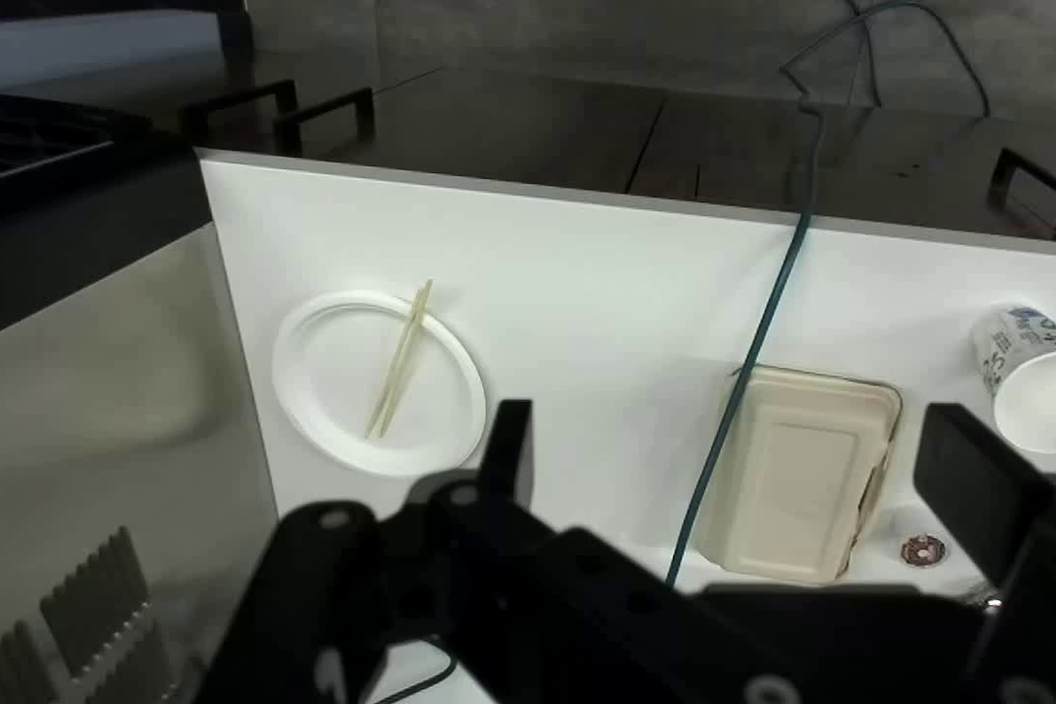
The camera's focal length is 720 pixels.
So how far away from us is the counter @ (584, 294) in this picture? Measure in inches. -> Looks like 25.9 inches.
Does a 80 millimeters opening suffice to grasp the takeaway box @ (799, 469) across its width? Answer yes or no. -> No
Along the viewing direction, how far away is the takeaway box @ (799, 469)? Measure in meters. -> It's about 0.623 meters away.
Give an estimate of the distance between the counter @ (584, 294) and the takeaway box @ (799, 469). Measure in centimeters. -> Roughly 24.5 centimeters.
